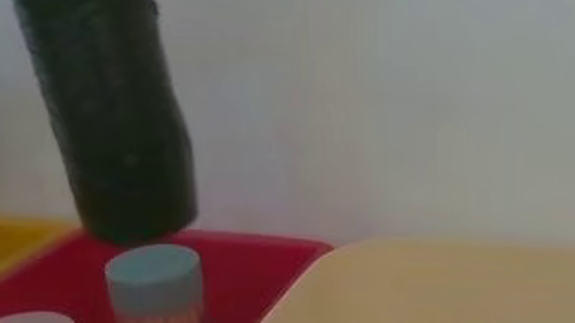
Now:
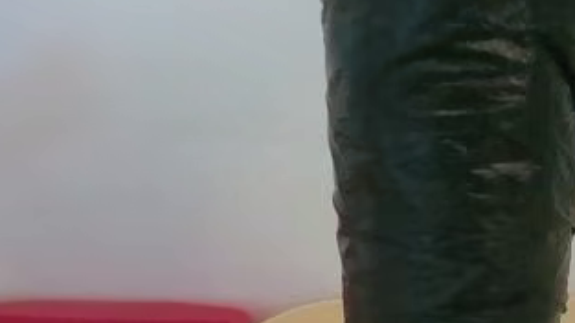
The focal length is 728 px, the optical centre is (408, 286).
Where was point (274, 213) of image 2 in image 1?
[366, 164]
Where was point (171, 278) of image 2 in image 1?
[267, 216]
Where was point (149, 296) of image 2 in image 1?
[245, 232]
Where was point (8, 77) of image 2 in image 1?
[178, 34]
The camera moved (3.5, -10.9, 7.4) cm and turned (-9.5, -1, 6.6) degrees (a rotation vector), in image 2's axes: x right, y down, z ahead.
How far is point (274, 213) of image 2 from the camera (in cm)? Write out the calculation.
Match in image 1: (366, 164)
Lens distortion: small
Without the rotation = (366, 164) rotated by (9.5, 1, -6.6) degrees = (356, 41)
Parallax in y = 41 - 213 = -172 px
Pixels from centre = 41 - 286 = -245 px
Depth = (focal length · move down - pixels from centre · move ahead) / parallax = (728 · (-10.9) - (-245) · 7.4) / (-172) = (-7935.2 - (-1813)) / (-172) = -6122.2 / (-172) = 35.6 cm
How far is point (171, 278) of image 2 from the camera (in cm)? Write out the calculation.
Match in image 1: (267, 216)
Lens distortion: small
Without the rotation = (267, 216) rotated by (9.5, 1, -6.6) degrees = (262, 108)
Parallax in y = 108 - 278 = -170 px
Pixels from centre = 108 - 286 = -178 px
Depth = (focal length · move down - pixels from centre · move ahead) / parallax = (728 · (-10.9) - (-178) · 7.4) / (-170) = (-7935.2 - (-1317.2)) / (-170) = -6618 / (-170) = 38.9 cm
